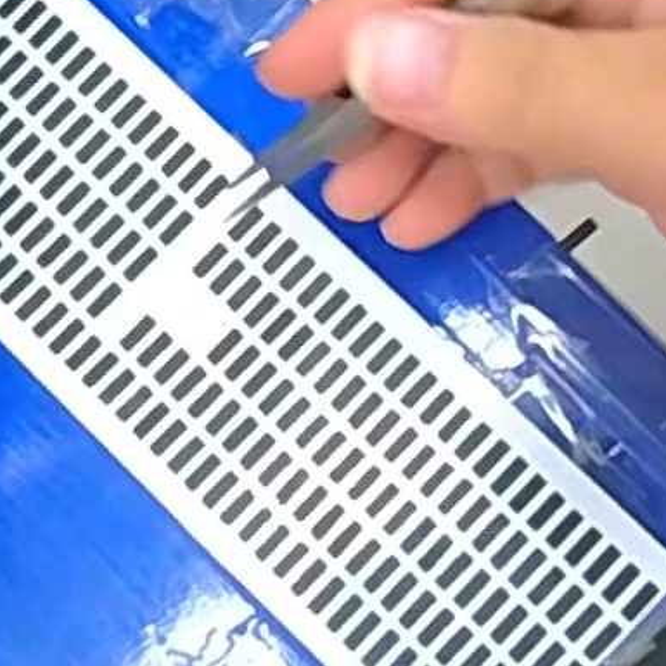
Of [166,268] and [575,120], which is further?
[166,268]

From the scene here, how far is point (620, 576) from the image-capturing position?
0.236m

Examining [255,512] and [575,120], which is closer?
[575,120]

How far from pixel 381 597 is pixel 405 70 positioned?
11.7 cm

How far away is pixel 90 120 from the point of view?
0.258 m

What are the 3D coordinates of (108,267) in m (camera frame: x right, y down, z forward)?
(-0.048, -0.014, 0.255)

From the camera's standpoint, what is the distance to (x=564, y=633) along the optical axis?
23.7 cm

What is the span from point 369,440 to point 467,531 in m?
0.028

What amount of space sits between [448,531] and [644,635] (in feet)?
0.147

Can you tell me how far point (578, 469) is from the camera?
241 mm

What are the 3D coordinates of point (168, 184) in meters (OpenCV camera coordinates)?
(-0.036, -0.032, 0.256)

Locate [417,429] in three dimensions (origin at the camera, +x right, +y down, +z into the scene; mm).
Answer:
(18, 20, 245)

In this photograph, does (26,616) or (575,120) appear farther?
(26,616)

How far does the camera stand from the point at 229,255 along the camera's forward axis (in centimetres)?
25.3

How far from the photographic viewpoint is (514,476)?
0.241 metres

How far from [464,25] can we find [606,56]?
0.023 meters

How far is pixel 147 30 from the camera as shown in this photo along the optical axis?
0.262 metres

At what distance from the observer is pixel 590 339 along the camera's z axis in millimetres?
247

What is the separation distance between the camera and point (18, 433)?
0.830ft

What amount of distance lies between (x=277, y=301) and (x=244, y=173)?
0.094 ft

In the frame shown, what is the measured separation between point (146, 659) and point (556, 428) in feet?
0.322
